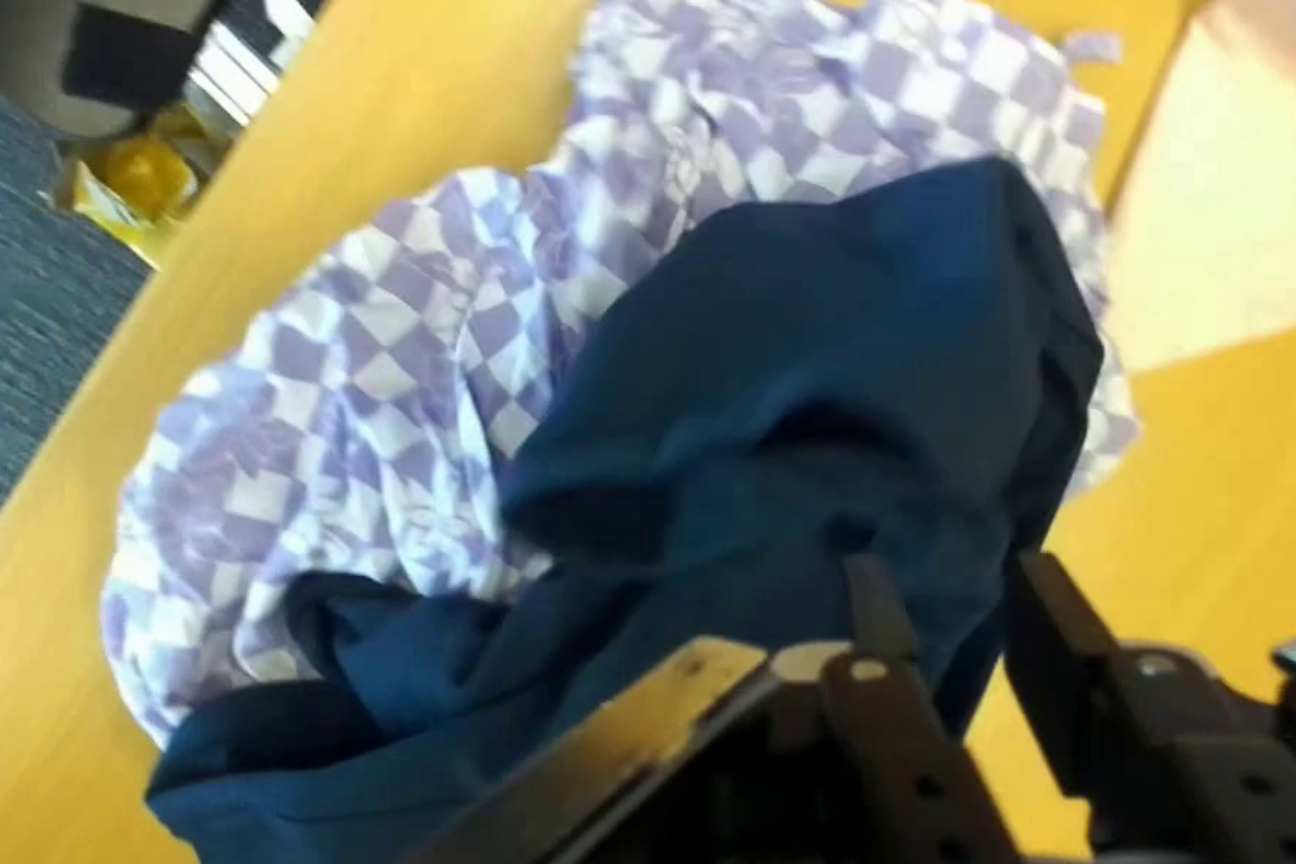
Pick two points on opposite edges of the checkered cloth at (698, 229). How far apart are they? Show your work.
True size ≈ 30.9 cm
Edges: (119, 495), (1067, 61)
Size in pixels = sqrt((1067 - 119)^2 + (495 - 61)^2) = 1043 px
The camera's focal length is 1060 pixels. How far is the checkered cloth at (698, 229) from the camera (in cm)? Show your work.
Depth = focal length * true size / size in pixels = 1060 * 30.9 / 1043 = 31.4 cm
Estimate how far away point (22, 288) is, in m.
1.094
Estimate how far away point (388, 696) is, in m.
0.291
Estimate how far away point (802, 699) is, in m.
0.122
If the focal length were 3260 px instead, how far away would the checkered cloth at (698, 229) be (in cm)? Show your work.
Depth = focal length * true size / size in pixels = 3260 * 30.9 / 1043 = 96.6 cm
